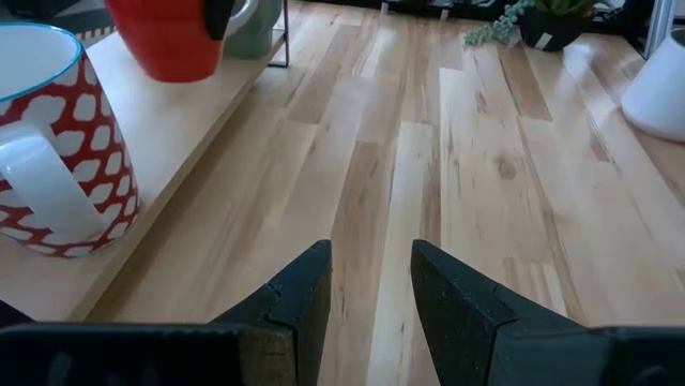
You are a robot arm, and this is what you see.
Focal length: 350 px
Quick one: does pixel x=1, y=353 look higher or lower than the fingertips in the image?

lower

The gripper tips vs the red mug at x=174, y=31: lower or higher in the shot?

lower

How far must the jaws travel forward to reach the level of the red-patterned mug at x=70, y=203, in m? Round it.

0.04

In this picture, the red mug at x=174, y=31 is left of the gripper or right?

left

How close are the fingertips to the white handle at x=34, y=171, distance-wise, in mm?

134

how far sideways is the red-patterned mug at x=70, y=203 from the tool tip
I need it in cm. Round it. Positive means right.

-13

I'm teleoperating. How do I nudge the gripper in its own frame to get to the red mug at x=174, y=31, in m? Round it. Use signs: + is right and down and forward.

[-0.13, -0.08, 0.17]

